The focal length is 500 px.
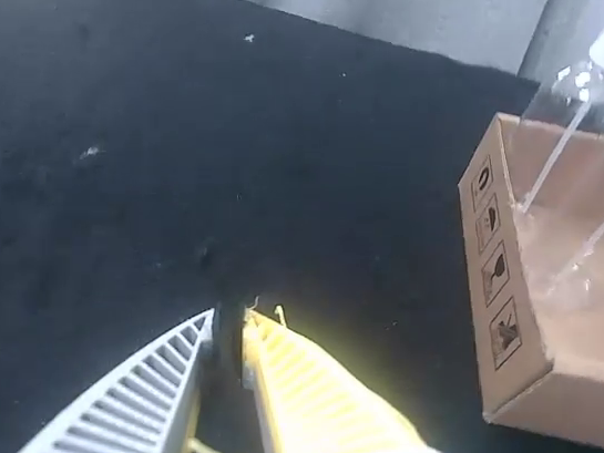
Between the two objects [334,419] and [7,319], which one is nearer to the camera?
[334,419]

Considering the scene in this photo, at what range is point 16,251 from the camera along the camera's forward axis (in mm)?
223

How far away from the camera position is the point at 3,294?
0.686ft

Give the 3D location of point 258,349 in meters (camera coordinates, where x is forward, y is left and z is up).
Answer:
(0.116, 0.010, -0.029)

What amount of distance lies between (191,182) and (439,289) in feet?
0.47

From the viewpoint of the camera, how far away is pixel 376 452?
8.0cm

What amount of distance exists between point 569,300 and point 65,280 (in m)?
0.25

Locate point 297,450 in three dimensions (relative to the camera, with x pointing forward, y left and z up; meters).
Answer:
(0.083, 0.001, -0.037)

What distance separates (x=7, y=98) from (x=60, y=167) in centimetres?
6.7

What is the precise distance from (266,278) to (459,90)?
236 millimetres

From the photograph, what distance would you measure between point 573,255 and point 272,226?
161mm

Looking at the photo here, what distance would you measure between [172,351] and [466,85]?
349mm

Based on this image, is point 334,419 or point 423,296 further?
point 423,296

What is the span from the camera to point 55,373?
193 mm

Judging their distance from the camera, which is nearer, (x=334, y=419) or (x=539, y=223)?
(x=334, y=419)

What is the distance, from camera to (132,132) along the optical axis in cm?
28.7

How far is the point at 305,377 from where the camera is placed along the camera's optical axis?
0.341 feet

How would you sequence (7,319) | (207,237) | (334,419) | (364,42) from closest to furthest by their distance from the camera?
(334,419)
(7,319)
(207,237)
(364,42)

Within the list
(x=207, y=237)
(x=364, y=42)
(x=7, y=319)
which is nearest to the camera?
(x=7, y=319)

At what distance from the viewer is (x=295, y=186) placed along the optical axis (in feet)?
0.94

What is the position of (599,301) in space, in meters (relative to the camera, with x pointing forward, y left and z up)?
(0.278, -0.158, -0.040)

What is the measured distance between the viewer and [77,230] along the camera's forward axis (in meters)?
0.24

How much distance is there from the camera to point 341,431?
3.44 inches
